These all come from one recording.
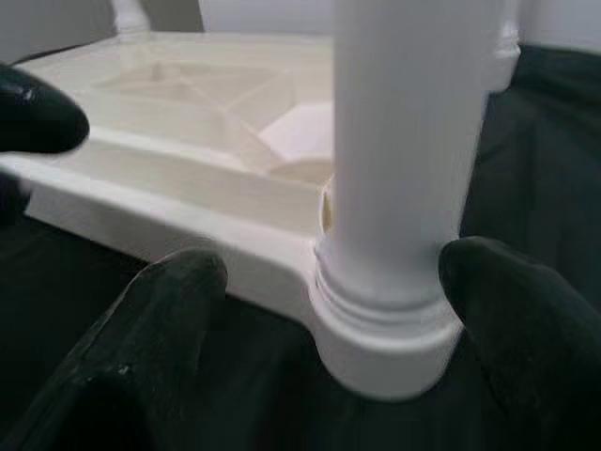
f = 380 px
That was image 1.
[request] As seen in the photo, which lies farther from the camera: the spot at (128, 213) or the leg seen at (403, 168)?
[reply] The spot at (128, 213)
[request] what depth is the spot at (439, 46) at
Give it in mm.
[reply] 76 millimetres
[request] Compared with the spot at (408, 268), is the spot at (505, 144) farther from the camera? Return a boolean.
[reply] True
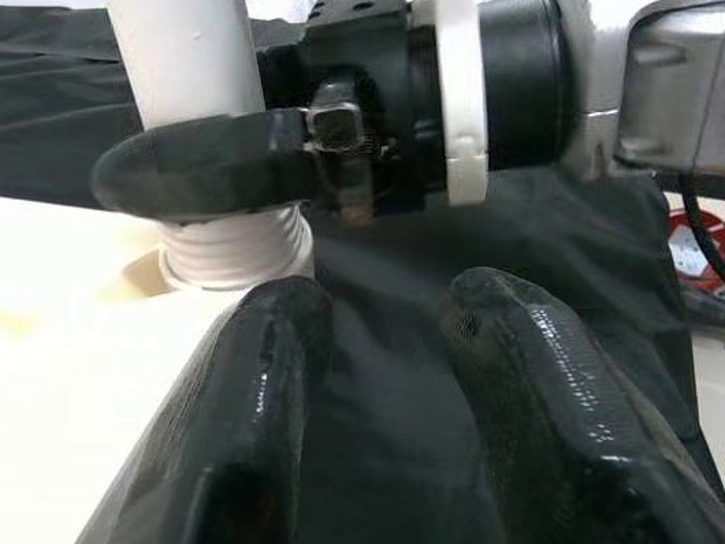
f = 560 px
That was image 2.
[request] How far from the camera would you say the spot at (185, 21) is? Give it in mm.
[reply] 124 millimetres
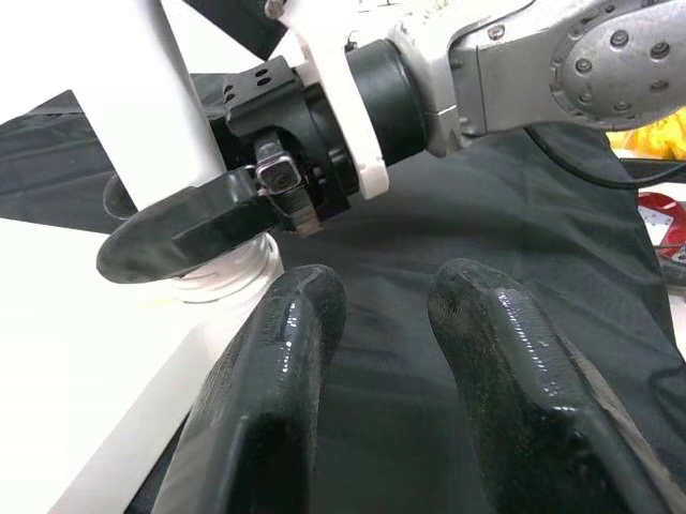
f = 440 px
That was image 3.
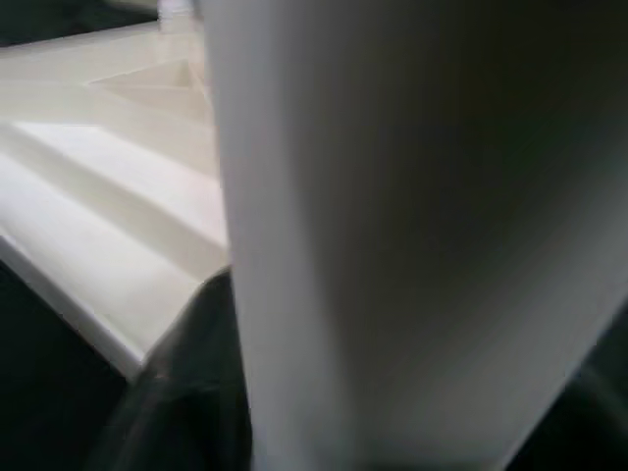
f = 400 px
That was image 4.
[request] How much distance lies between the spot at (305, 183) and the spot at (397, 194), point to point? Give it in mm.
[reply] 12 millimetres
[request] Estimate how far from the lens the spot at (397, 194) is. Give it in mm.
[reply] 49 millimetres
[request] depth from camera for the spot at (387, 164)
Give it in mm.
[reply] 48 millimetres
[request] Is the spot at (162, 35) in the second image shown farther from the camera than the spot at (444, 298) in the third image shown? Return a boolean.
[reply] True
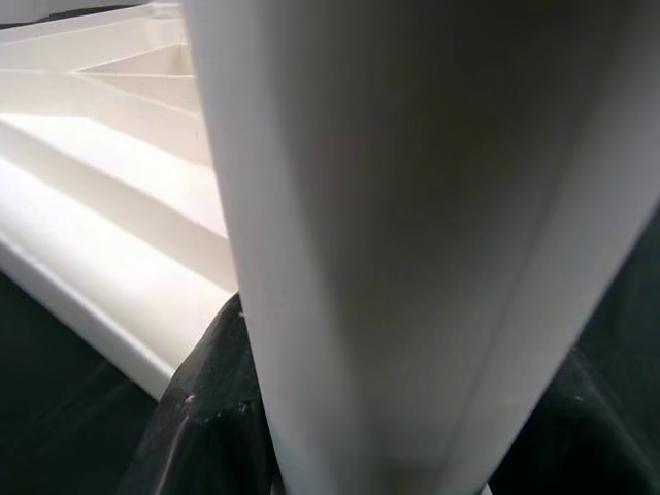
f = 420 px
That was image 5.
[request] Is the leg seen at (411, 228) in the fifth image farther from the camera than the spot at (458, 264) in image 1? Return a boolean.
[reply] False
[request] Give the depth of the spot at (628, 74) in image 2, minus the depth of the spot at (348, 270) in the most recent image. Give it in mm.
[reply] 73 millimetres
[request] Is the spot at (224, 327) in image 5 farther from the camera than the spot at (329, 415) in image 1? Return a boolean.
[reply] False
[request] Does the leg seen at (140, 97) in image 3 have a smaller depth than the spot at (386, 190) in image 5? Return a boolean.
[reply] False
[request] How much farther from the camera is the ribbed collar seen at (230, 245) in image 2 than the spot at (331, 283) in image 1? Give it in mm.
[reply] 39 millimetres
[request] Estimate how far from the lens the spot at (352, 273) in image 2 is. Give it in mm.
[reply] 232 millimetres
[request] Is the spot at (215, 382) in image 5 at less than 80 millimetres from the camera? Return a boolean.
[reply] True
